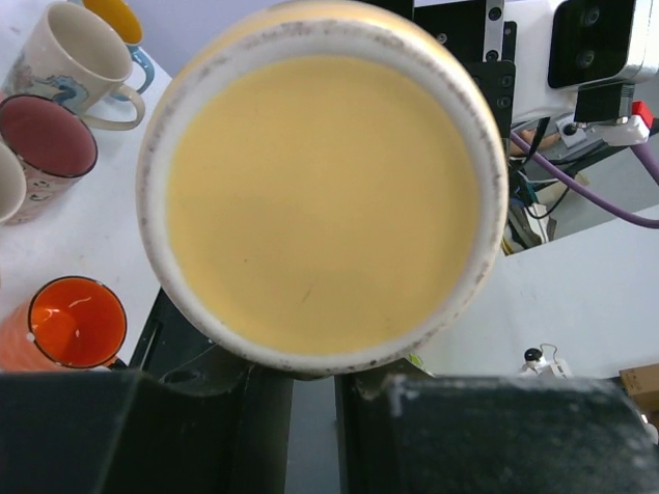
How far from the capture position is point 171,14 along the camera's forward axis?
2.314 feet

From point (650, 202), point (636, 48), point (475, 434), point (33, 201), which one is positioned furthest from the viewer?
point (650, 202)

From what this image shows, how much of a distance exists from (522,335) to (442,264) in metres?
2.329

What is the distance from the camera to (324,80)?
0.210 feet

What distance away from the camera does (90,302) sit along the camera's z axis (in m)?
0.413

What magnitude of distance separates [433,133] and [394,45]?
0.015 meters

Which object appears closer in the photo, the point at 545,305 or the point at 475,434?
the point at 475,434

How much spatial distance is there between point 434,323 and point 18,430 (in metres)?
0.064

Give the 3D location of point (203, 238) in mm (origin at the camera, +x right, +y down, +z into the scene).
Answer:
(-22, -2, 72)

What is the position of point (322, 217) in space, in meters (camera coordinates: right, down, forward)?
(-0.001, -0.005, 0.071)

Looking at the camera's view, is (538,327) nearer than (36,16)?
No

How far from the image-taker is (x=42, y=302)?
38.3 centimetres

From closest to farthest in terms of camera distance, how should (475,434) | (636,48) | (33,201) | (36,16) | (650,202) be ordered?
(475,434)
(636,48)
(33,201)
(36,16)
(650,202)

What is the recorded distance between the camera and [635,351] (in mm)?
1846

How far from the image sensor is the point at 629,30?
173 mm

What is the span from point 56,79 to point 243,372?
48.2cm

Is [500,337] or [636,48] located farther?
[500,337]

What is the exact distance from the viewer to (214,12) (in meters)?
0.702

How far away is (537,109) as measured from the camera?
211 millimetres

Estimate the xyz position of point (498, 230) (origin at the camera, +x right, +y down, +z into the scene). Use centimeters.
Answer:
(3.0, -0.3, 7.2)

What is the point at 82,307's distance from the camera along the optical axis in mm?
421

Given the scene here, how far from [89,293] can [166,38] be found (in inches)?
21.34

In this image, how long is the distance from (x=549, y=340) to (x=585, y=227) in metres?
0.773
